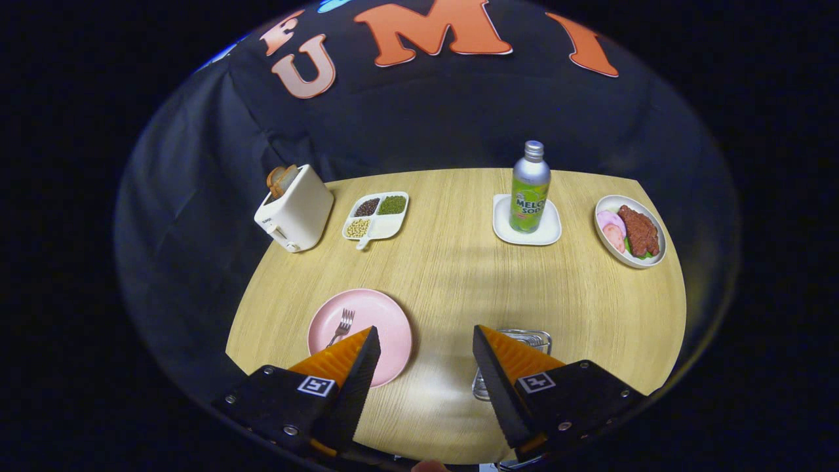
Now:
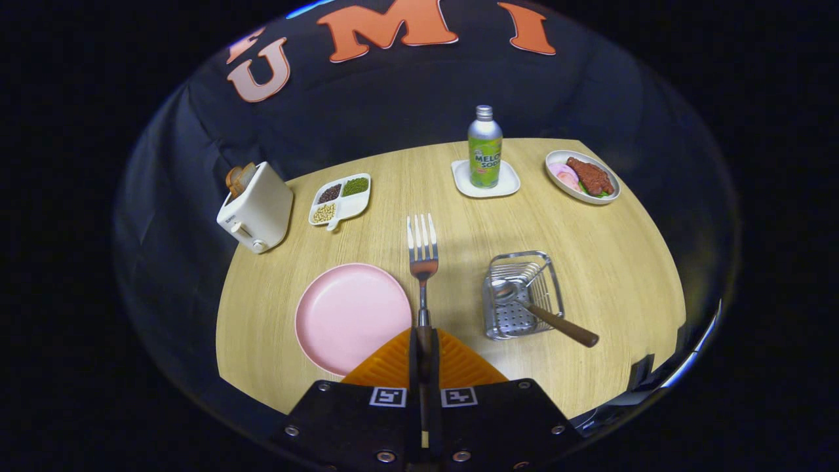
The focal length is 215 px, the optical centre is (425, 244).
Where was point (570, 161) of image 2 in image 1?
[622, 210]
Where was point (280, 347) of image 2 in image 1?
[291, 345]
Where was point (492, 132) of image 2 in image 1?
[539, 176]
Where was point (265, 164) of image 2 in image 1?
[307, 166]
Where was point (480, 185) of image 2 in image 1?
[517, 229]
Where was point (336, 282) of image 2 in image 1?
[353, 303]
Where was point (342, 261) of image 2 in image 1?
[364, 282]
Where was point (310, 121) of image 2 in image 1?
[359, 125]
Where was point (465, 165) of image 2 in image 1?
[507, 202]
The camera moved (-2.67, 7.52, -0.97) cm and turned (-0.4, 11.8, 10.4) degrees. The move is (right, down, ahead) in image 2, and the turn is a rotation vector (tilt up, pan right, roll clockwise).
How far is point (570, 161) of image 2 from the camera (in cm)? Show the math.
In image 1: (622, 210)
Lens distortion: too large to triangulate
Estimated depth ≈ 38.5 cm
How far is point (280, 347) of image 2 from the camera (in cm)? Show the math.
In image 1: (291, 345)
Lens distortion: too large to triangulate
Estimated depth ≈ 29.3 cm
